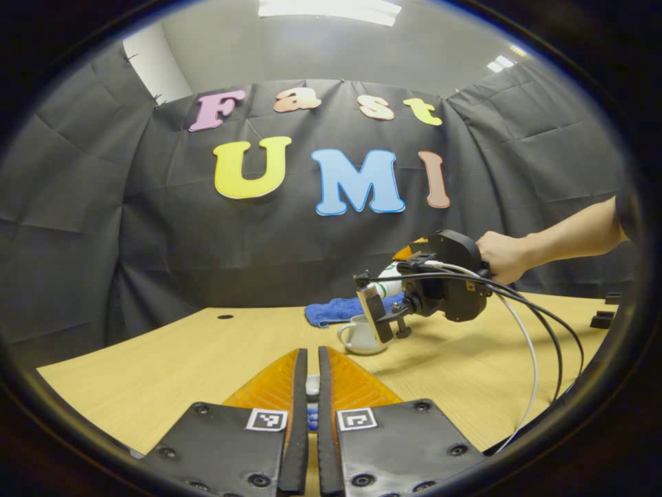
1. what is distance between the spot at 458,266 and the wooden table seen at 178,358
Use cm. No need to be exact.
51cm
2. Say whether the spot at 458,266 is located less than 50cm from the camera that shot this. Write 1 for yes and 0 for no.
1
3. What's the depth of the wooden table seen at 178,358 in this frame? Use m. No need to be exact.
0.32m
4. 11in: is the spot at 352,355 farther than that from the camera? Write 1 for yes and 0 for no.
1
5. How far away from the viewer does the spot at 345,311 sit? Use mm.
621mm
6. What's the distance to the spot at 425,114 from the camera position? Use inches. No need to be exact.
38in
